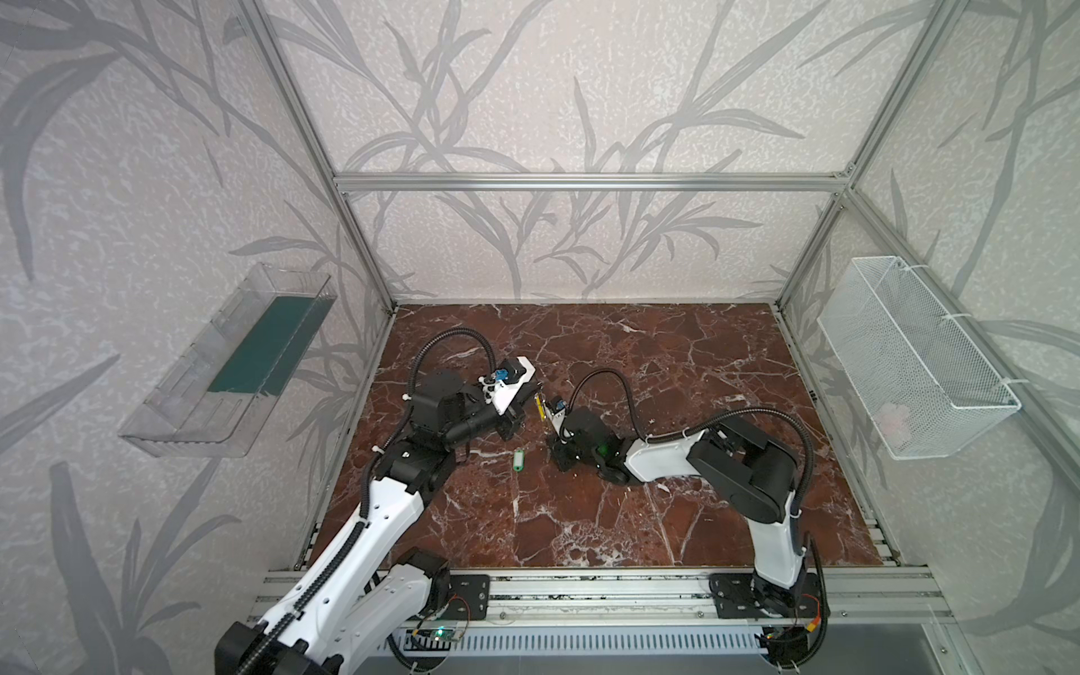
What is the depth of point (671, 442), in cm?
60.9
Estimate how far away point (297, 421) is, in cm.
87.4
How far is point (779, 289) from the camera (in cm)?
125.2
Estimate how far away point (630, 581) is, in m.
0.787
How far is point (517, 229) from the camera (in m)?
1.090
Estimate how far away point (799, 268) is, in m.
1.165
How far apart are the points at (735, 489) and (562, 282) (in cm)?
83.2
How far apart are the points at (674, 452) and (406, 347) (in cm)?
81.8
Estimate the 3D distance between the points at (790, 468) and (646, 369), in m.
0.567
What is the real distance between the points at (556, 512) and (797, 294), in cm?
93.2
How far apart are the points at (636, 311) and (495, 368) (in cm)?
70.6
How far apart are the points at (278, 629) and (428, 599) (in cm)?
29.1
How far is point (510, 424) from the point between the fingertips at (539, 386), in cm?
11.0
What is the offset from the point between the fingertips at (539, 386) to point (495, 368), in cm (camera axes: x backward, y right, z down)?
13.1, -5.4, -4.1
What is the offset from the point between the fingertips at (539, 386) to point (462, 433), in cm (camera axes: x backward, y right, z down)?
11.7, -10.5, 5.6
